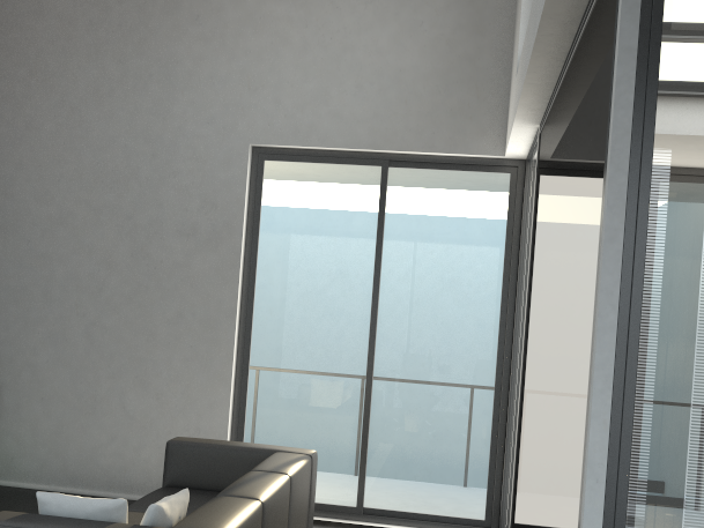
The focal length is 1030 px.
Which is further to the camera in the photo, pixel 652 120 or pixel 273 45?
pixel 273 45

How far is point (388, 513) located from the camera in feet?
24.4

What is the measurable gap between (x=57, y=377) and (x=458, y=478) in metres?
3.09

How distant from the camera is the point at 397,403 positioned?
24.5ft

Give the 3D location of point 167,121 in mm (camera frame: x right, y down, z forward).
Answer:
(-1386, -1064, 7643)

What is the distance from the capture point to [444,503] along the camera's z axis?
741 centimetres

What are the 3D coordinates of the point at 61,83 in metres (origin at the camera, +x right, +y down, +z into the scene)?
(-2.21, -1.38, 7.75)

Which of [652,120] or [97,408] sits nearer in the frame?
[652,120]

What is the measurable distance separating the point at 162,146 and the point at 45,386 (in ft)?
6.65

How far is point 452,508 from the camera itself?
7.40m

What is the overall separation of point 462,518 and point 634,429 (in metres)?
4.83

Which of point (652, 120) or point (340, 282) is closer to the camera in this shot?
point (652, 120)

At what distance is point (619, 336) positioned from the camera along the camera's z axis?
277 centimetres

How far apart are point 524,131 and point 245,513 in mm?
3154

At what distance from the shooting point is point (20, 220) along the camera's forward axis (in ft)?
25.4

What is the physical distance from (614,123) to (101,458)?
573cm

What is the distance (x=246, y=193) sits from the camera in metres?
7.58

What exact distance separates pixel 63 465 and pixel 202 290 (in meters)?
1.71

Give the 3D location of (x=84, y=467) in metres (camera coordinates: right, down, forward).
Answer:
(-2.01, 1.53, 7.58)

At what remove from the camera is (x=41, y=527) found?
3.70 meters

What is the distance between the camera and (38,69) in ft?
25.5
